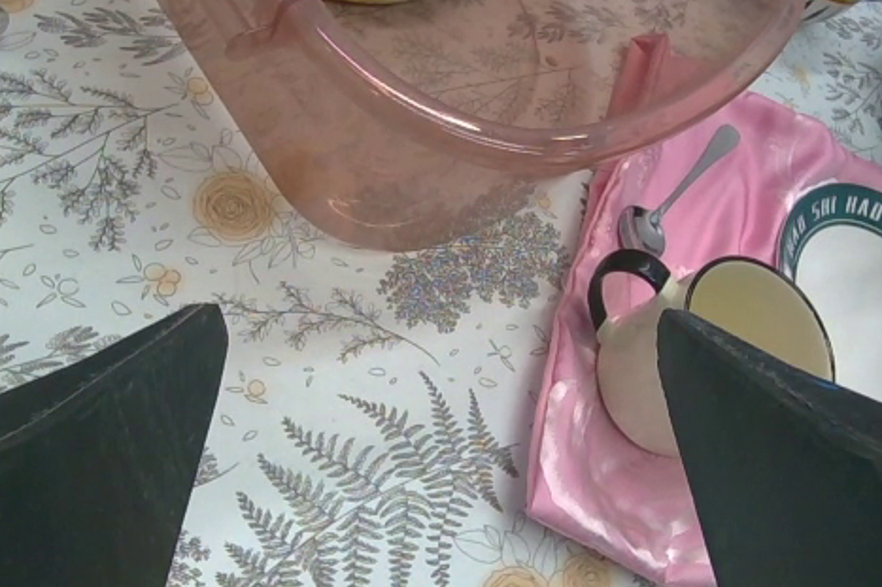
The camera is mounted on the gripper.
Q: Which side of the image, left or right, is nearer to the dark handle located at (626,261)?
A: Right.
Q: If the robot kept only the right half of the image, would the metal spoon located at (639,227) still be visible?
A: Yes.
Q: To hold on to the dark handle located at (626,261) with a single half-width crop, which side should I cut away, right or left?
A: Left.
